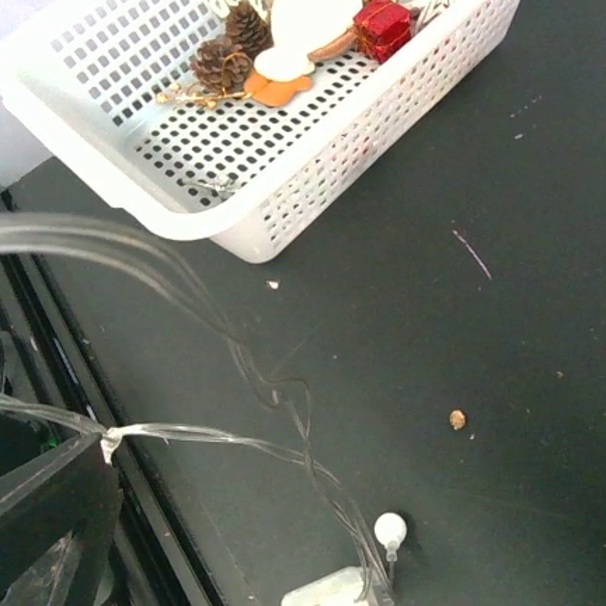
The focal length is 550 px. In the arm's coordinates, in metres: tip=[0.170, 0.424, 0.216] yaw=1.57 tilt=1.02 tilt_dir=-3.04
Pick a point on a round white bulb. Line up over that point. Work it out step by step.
Round white bulb: pixel (390, 529)
Going straight down, the gripper lands at: (432, 558)
Error right in the picture ≈ -0.020 m
Error up in the picture ≈ 0.013 m
Picture right, in the arm's axes = (cos(yaw), sin(yaw)) = (cos(1.57), sin(1.57)) = (0.001, 1.000)
Picture up, in the arm's axes = (-sin(yaw), cos(yaw)) = (-1.000, 0.001)
Move = error right × picture right + error up × picture up = -0.020 × (0.001, 1.000) + 0.013 × (-1.000, 0.001) = (-0.013, -0.020) m
Goal = tip + move = (0.170, 0.424) + (-0.013, -0.020) = (0.157, 0.404) m
Distance to move = √((-0.013)² + (-0.020)²) = 0.024 m
Lined up to begin with (within 0.02 m)? 0.024 ≥ 0.02, so no
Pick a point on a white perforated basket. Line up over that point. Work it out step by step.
White perforated basket: pixel (82, 72)
Going straight down, the gripper lands at: (432, 558)
Error right in the picture ≈ -0.237 m
Error up in the picture ≈ 0.326 m
Picture right, in the arm's axes = (cos(yaw), sin(yaw)) = (cos(1.57), sin(1.57)) = (0.001, 1.000)
Picture up, in the arm's axes = (-sin(yaw), cos(yaw)) = (-1.000, 0.001)
Move = error right × picture right + error up × picture up = -0.237 × (0.001, 1.000) + 0.326 × (-1.000, 0.001) = (-0.326, -0.237) m
Goal = tip + move = (0.170, 0.424) + (-0.326, -0.237) = (-0.156, 0.187) m
Distance to move = √((-0.326)² + (-0.237)²) = 0.403 m
Lined up to begin with (within 0.02 m)? 0.403 ≥ 0.02, so no
